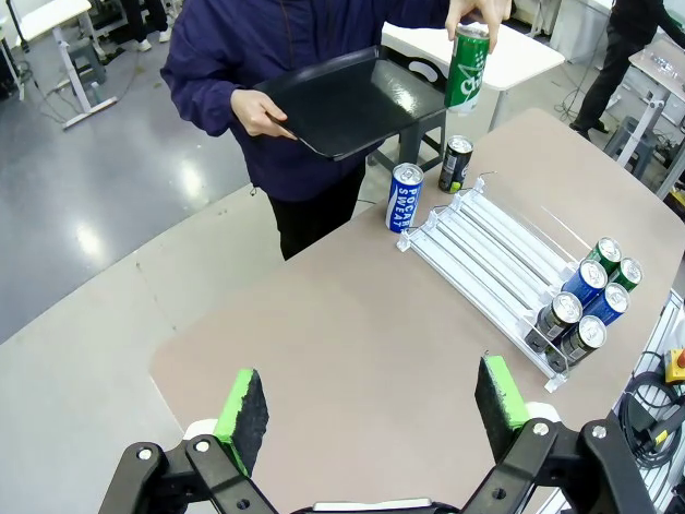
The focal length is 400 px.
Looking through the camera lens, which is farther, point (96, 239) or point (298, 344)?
point (96, 239)

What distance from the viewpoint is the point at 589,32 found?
114.05 inches

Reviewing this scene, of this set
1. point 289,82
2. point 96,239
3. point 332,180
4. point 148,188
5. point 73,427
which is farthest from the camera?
point 148,188

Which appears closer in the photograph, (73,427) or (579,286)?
(579,286)

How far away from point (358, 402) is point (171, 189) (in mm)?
1798

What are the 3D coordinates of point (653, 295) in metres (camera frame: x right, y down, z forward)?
(0.678, 0.080, 0.668)

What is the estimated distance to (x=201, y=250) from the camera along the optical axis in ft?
5.776

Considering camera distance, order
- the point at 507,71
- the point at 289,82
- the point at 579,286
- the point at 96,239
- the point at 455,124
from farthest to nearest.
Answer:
the point at 455,124 > the point at 96,239 > the point at 507,71 > the point at 289,82 > the point at 579,286

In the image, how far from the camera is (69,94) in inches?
103.98

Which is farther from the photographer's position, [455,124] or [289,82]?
[455,124]

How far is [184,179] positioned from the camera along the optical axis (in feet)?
6.625

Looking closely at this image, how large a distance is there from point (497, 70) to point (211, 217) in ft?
4.706

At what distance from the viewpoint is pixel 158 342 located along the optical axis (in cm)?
149.5

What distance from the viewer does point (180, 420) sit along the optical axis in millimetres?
533

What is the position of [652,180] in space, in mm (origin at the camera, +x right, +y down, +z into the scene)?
(2167, -540, 2119)

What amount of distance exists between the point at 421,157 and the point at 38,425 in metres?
2.393

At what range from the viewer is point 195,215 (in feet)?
6.146

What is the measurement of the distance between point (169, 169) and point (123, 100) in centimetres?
104.3

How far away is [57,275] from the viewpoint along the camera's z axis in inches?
65.25

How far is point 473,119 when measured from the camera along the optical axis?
93.49 inches

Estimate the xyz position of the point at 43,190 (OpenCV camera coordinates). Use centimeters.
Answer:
(-191.2, -43.3, 199.2)

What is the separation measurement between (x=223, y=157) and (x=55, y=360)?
1.395 metres

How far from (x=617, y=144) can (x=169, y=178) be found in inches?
103.89
